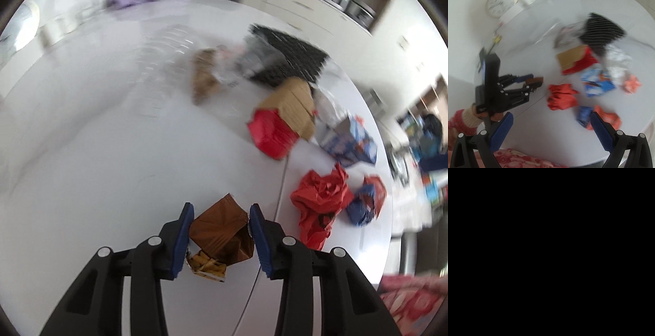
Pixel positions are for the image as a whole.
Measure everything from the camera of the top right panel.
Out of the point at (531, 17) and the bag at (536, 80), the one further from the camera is the point at (531, 17).
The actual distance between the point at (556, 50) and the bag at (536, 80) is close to five inches.
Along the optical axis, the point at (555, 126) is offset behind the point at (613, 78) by two inches.
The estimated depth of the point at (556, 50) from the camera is eleven inches.
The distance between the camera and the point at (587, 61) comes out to nine inches.
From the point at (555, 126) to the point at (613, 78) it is seven inches.
